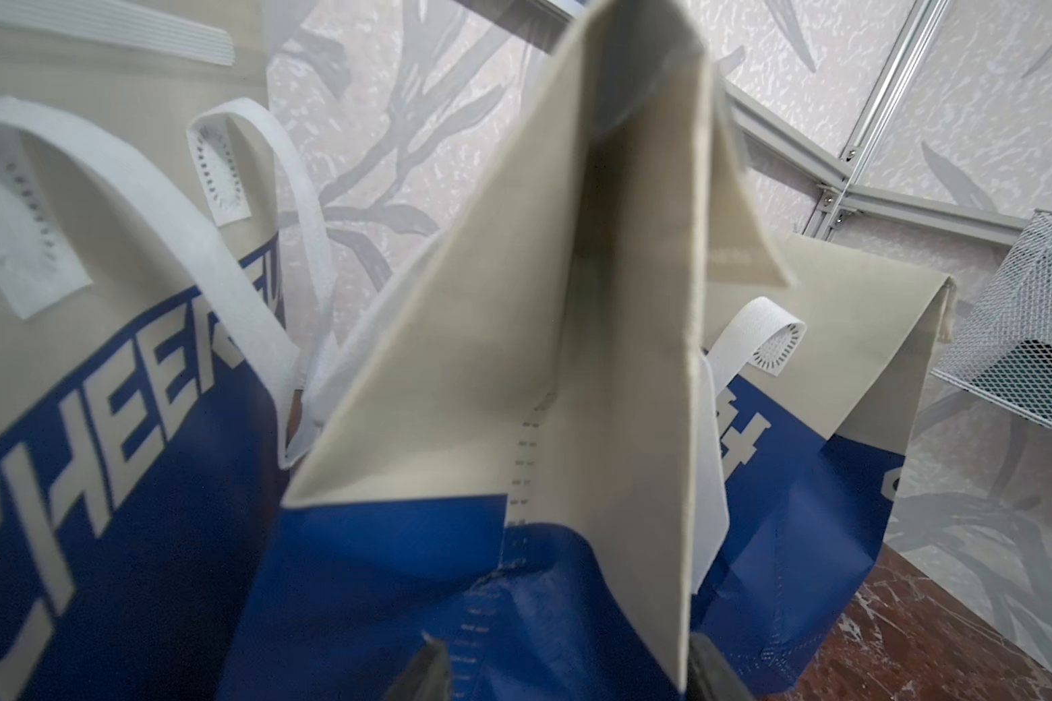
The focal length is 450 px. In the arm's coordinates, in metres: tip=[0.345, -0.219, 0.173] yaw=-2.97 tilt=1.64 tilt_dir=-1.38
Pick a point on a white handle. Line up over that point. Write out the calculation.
White handle: pixel (117, 164)
Where the gripper would land: below the image
Gap right in the image ≈ -0.120 m
Gap up in the image ≈ 0.040 m
Image right, in the arm's axes = (cos(yaw), sin(yaw)) = (cos(-2.97), sin(-2.97)) = (-0.985, -0.171)
Image up, in the arm's axes = (-sin(yaw), cos(yaw)) = (0.171, -0.985)
Move = gap right × image right + gap up × image up = -0.120 × (-0.985, -0.171) + 0.040 × (0.171, -0.985) = (0.125, -0.019) m
Goal = tip + move = (0.345, -0.219) + (0.125, -0.019) = (0.470, -0.238) m
Distance to move = √(0.125² + (-0.019)²) = 0.126 m
Lined up before moving (within 0.02 m)? 0.126 ≥ 0.02, so no
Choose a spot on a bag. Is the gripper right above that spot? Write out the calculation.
Bag: pixel (813, 428)
Where the gripper would land: below the image
Gap right in the image ≈ 0.115 m
Gap up in the image ≈ 0.125 m
Image right, in the arm's axes = (cos(yaw), sin(yaw)) = (cos(-2.97), sin(-2.97)) = (-0.985, -0.171)
Image up, in the arm's axes = (-sin(yaw), cos(yaw)) = (0.171, -0.985)
Move = gap right × image right + gap up × image up = 0.115 × (-0.985, -0.171) + 0.125 × (0.171, -0.985) = (-0.092, -0.143) m
Goal = tip + move = (0.345, -0.219) + (-0.092, -0.143) = (0.253, -0.362) m
Distance to move = √((-0.092)² + (-0.143)²) = 0.170 m
Lined up (within 0.02 m)? 0.170 ≥ 0.02, so no
